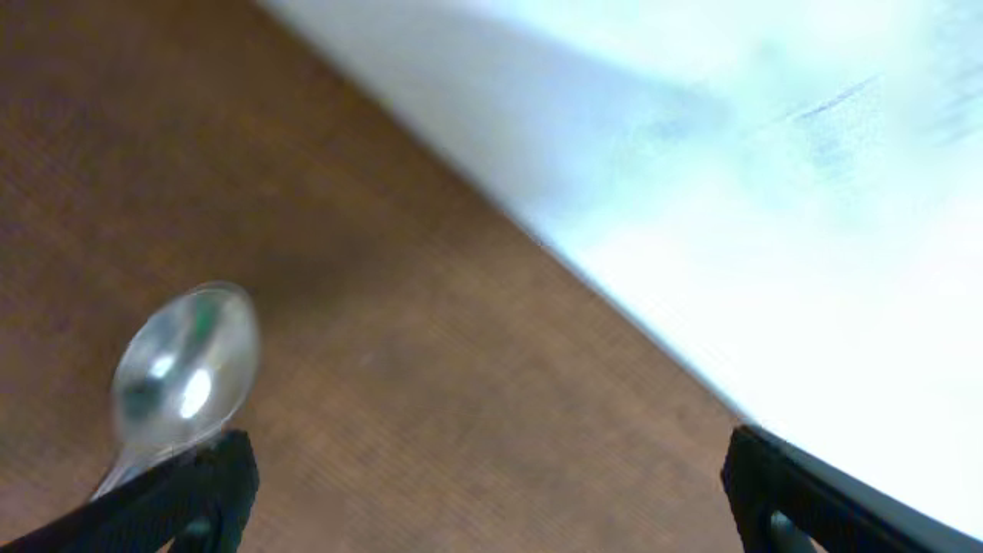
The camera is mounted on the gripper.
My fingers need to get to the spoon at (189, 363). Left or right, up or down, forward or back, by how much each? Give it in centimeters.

7.1 cm to the left, 0.2 cm up and 2.6 cm forward

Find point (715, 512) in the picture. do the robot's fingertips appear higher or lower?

higher

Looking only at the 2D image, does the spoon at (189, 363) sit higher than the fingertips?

yes

